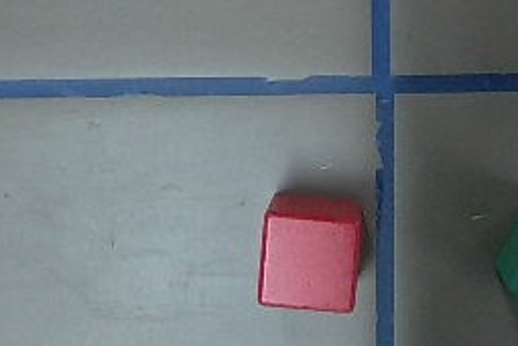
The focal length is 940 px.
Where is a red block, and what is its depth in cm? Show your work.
Position in the image: (313, 235)
Edge pixels: (263, 248), (360, 257)
Size in the image = √((360 - 263)² + (257 - 248)²) = 97 px
True size ≈ 4.9 cm
Distance from the camera = focal length × true size / size in the image = 940 × 4.9 / 97 = 47.5 cm
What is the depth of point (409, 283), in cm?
52.9
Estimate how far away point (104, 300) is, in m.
0.530
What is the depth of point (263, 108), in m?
0.512
